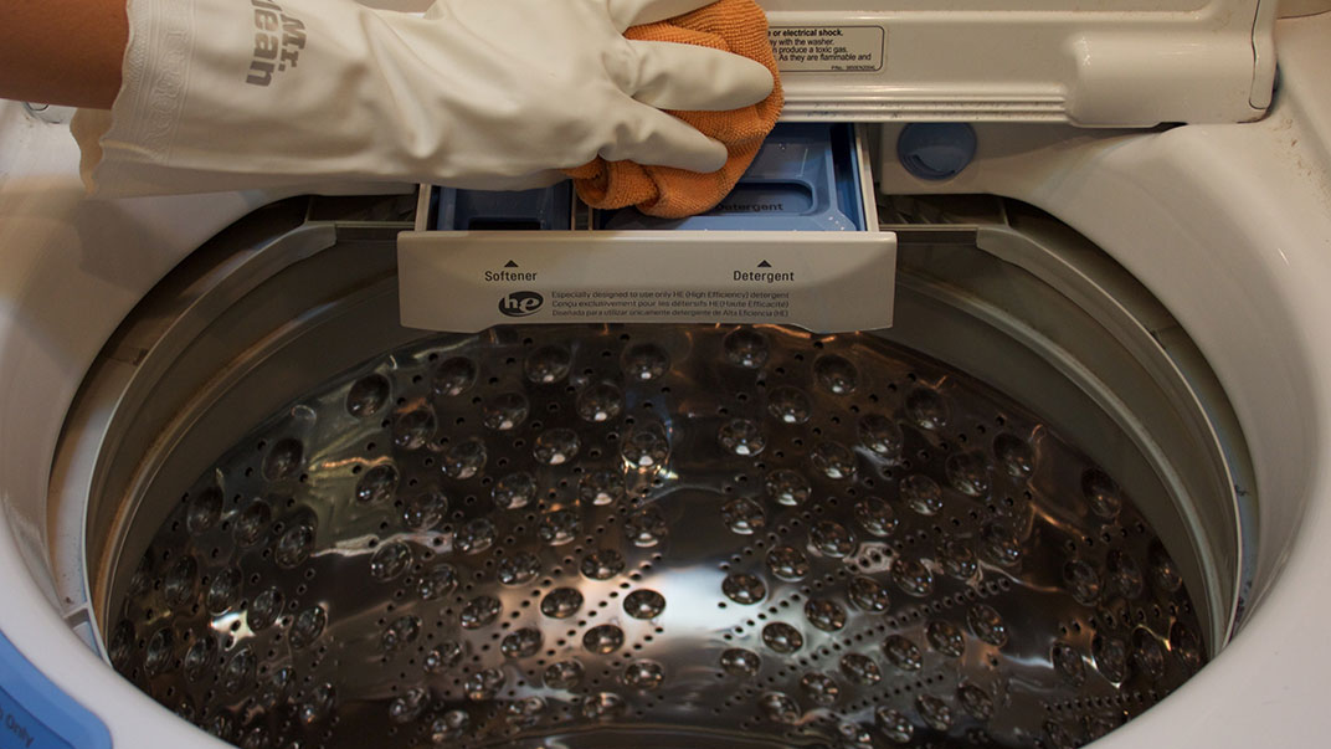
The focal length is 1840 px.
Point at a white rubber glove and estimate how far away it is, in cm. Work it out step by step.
Pixel: (414, 78)
Opposite edges: (73, 121), (753, 61)
Apparent span = sqrt((753 - 73)^2 + (121 - 61)^2) = 683 px
Actual span ≈ 26.2 cm
Distance = focal length * actual span / apparent span = 1840 * 26.2 / 683 = 70.6 cm
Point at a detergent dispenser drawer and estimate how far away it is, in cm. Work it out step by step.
Pixel: (662, 262)
Opposite edges: (402, 271), (890, 235)
Apparent span = sqrt((890 - 402)^2 + (271 - 235)^2) = 489 px
Actual span ≈ 21.0 cm
Distance = focal length * actual span / apparent span = 1840 * 21.0 / 489 = 79.0 cm
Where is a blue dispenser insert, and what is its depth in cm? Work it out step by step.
Pixel: (756, 199)
Opposite edges: (431, 220), (857, 179)
Apparent span = sqrt((857 - 431)^2 + (220 - 179)^2) = 428 px
Actual span ≈ 18.9 cm
Distance = focal length * actual span / apparent span = 1840 * 18.9 / 428 = 81.3 cm
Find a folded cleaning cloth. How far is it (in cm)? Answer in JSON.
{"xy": [714, 123], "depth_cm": 77.3}
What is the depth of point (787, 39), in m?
0.776
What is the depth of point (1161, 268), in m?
0.780
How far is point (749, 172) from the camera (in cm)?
81.4
